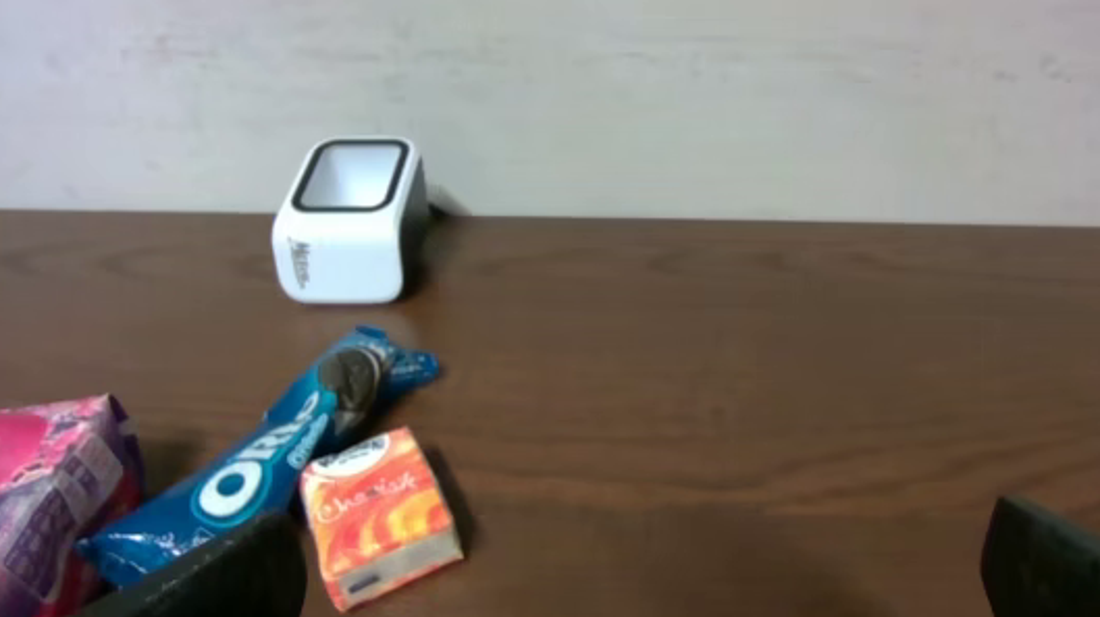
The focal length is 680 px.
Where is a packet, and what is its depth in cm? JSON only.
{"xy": [369, 368], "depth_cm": 35.8}
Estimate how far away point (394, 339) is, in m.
0.442
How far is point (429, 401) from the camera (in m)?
0.385
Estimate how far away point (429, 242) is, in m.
0.567
